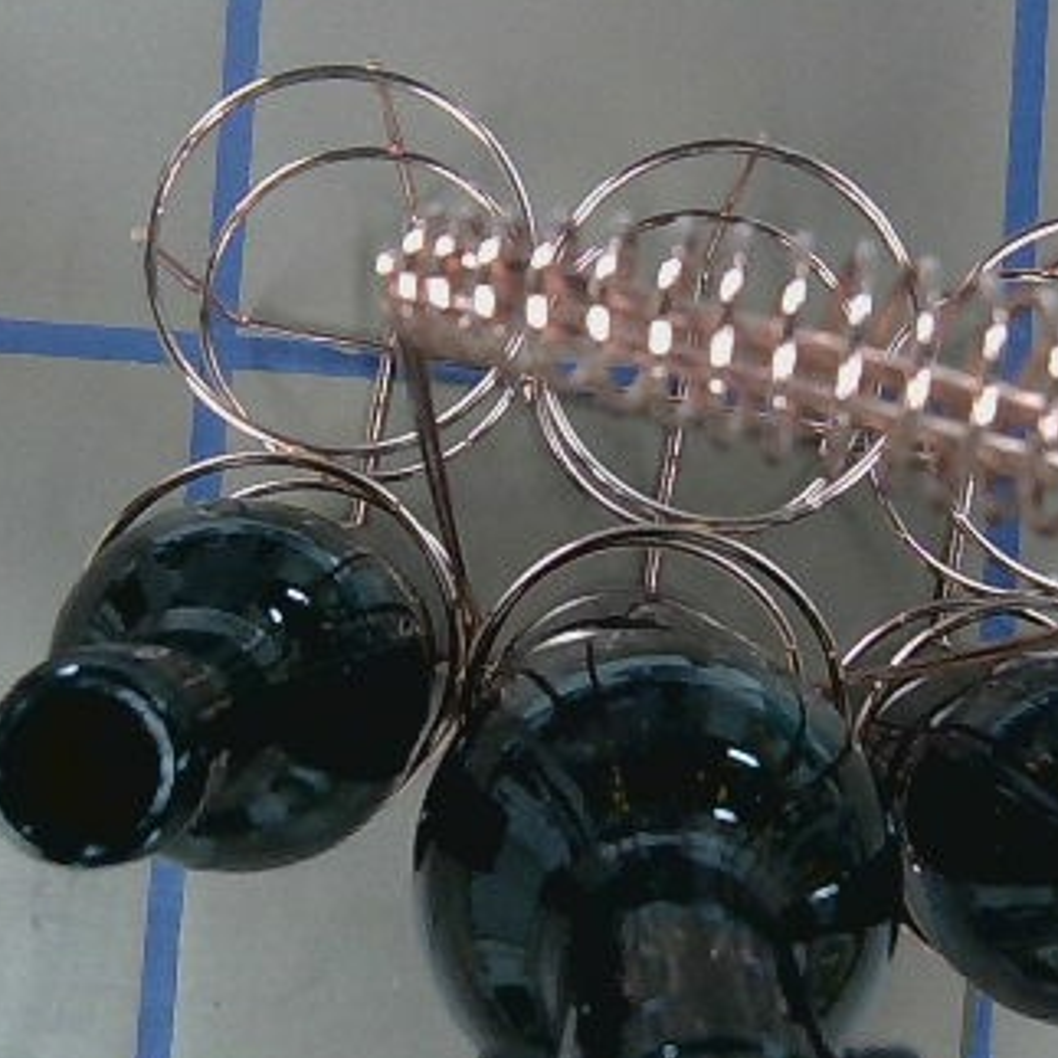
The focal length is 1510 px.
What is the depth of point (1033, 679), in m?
0.29
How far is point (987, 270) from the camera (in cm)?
45.1
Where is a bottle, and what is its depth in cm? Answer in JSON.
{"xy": [224, 712], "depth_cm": 21.1}
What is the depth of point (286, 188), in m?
0.45
